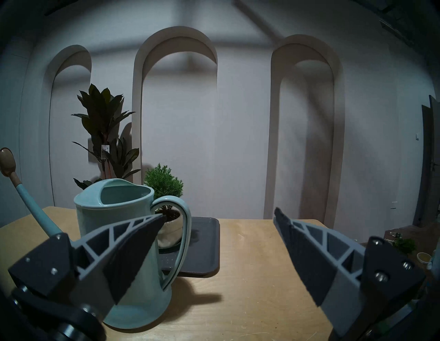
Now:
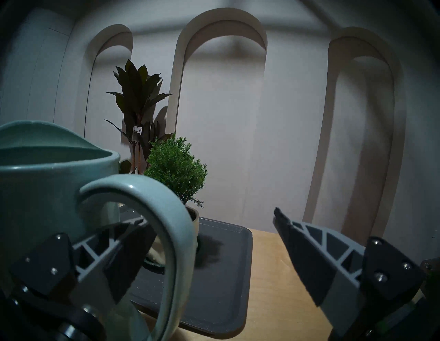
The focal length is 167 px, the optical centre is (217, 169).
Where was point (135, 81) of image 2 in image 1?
[99, 103]
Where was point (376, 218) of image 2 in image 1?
[328, 197]
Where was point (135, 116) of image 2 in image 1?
[102, 135]
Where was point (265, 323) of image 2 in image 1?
[230, 267]
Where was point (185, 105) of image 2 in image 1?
[148, 119]
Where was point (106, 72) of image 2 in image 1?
[66, 92]
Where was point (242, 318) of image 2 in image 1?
[216, 265]
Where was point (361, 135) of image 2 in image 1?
[305, 131]
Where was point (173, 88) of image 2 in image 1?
[135, 105]
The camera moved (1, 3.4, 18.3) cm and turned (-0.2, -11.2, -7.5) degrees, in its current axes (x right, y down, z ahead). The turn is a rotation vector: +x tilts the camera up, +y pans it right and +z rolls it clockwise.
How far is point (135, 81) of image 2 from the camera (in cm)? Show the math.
Same point in image 1: (99, 103)
Lens distortion: too large to triangulate
Depth ≈ 118.7 cm
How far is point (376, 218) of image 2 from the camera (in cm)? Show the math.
Same point in image 1: (328, 197)
Lens distortion: too large to triangulate
Depth ≈ 134.0 cm
